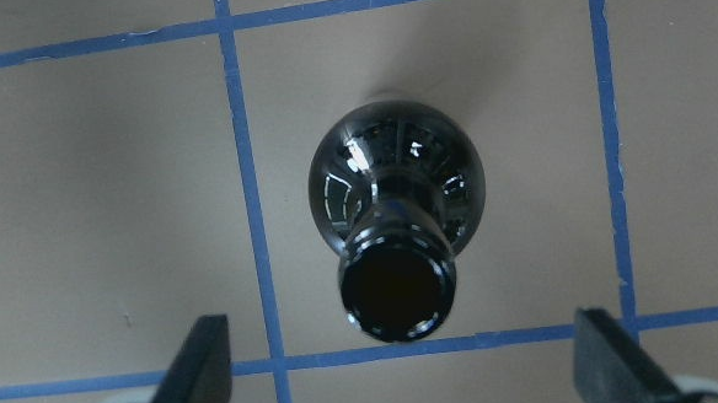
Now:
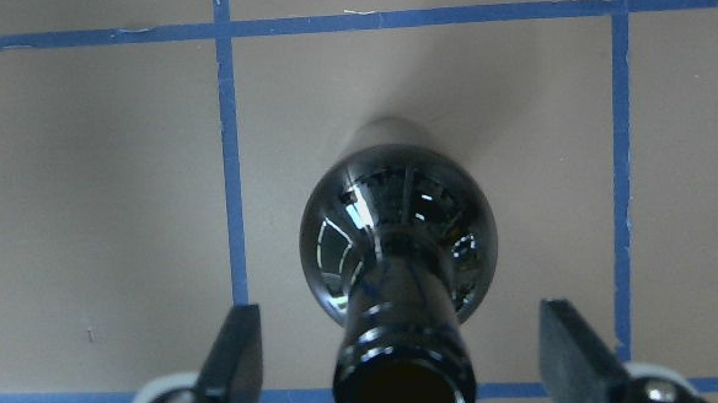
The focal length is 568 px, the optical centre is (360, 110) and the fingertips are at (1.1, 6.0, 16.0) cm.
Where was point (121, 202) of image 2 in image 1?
[144, 193]
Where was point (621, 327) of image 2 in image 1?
[622, 267]
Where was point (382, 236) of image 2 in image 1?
[378, 174]
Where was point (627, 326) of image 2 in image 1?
[628, 266]
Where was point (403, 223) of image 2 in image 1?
[397, 162]
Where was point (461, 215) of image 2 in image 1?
[450, 159]
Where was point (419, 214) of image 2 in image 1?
[412, 155]
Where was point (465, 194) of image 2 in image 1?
[453, 141]
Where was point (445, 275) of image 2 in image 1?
[437, 208]
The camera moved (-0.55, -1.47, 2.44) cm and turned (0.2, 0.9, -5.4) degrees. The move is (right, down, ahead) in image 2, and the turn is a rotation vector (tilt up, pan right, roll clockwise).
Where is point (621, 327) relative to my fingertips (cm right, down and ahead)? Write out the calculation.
Match in image 1: (622, 267)
Lens distortion: small
Corrected for the turn = (622, 267) rotated by (-0.2, -0.9, 5.4) degrees = (596, 291)
Shift in y = 291 - 327 = -36 px
Pixels from centre = 291 - 110 = 181 px
Depth = (focal length * move down - pixels from centre * move ahead) / shift = (568 * (-1.47) - 181 * 2.44) / (-36) = (-834.96 - 441.64) / (-36) = -1276.6 / (-36) = 35.5 cm
Right of the camera = (x - centre x) * depth / focal length = (621 - 360) * 35.5 / 568 = 16.3 cm
Down from the camera = (y - centre y) * depth / focal length = (327 - 110) * 35.5 / 568 = 13.6 cm
Offset = (right, down, depth) - fingertips = (16.3, 13.6, 35.5) - (1.1, 6.0, 16.0) = (15.2, 7.6, 19.5) cm
Between the fingers? no
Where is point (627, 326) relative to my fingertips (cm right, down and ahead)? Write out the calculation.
Match in image 1: (628, 266)
Lens distortion: small
Corrected for the turn = (628, 266) rotated by (-0.2, -0.9, 5.4) degrees = (602, 291)
Shift in y = 291 - 326 = -35 px
Pixels from centre = 291 - 110 = 181 px
Depth = (focal length * move down - pixels from centre * move ahead) / shift = (568 * (-1.47) - 181 * 2.44) / (-35) = (-834.96 - 441.64) / (-35) = -1276.6 / (-35) = 36.5 cm
Right of the camera = (x - centre x) * depth / focal length = (627 - 360) * 36.5 / 568 = 17.2 cm
Down from the camera = (y - centre y) * depth / focal length = (326 - 110) * 36.5 / 568 = 13.9 cm
Offset = (right, down, depth) - fingertips = (17.2, 13.9, 36.5) - (1.1, 6.0, 16.0) = (16.1, 7.9, 20.5) cm
Between the fingers? no
